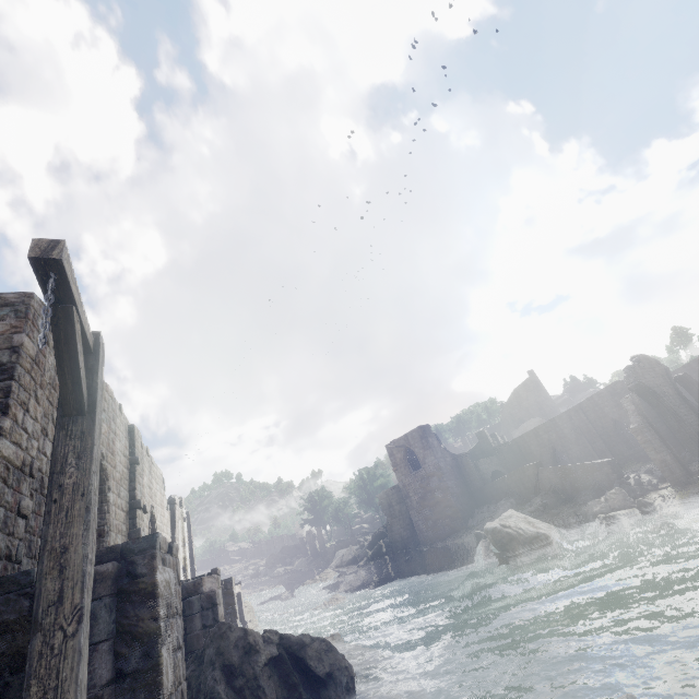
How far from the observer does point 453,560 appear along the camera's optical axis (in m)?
29.5

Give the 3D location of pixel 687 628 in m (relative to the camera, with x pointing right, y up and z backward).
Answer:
(9.73, -8.03, -10.06)

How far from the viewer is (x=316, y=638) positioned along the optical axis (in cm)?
903

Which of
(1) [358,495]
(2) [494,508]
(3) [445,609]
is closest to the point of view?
(3) [445,609]

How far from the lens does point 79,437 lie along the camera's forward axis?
9.76 feet

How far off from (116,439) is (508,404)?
76.3m

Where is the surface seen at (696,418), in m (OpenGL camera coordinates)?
(24.37, -4.87, -24.56)

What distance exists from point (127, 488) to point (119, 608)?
10413 millimetres

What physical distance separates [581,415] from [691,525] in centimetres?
2042

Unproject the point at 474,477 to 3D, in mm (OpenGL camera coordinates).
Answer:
(14044, -14412, -39250)

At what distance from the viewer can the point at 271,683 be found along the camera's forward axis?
828 centimetres

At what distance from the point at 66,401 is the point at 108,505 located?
11371mm

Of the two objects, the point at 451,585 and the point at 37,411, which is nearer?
the point at 37,411

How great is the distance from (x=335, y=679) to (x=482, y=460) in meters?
37.2

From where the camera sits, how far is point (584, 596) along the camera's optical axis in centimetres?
1534

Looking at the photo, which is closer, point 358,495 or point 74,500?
point 74,500

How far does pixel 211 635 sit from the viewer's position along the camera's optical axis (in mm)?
8820

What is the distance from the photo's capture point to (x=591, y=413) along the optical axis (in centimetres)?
3512

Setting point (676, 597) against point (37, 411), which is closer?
point (37, 411)

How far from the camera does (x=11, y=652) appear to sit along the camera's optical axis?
4754mm

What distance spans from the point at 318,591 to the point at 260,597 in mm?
10076

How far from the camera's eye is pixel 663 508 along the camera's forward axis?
19.4 meters

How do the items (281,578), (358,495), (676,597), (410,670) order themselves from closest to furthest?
(410,670), (676,597), (281,578), (358,495)
